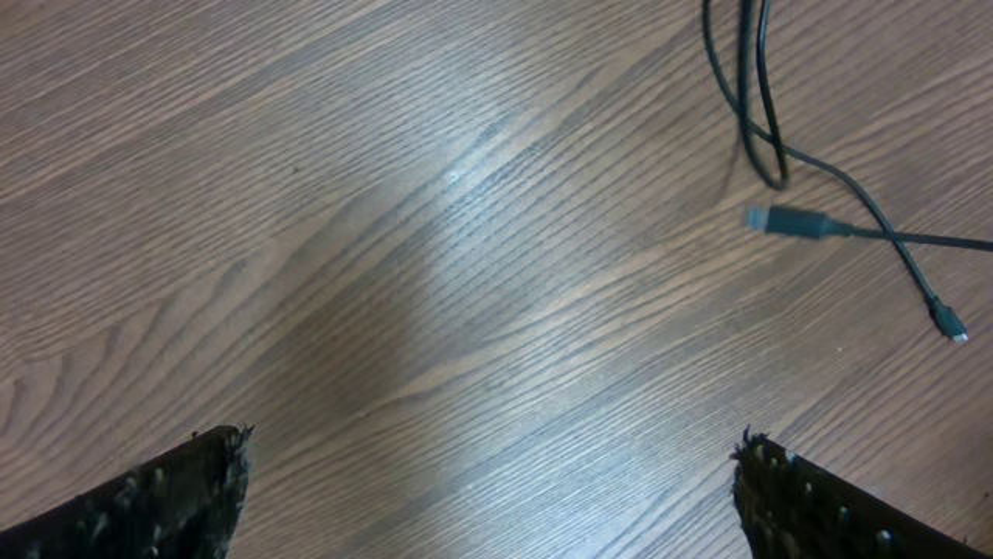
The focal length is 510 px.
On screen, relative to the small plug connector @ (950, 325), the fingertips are lower.
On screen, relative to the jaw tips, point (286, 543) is lower.
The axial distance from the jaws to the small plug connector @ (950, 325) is 254 mm.
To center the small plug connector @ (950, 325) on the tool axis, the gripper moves 342 mm to the right and 124 mm down.
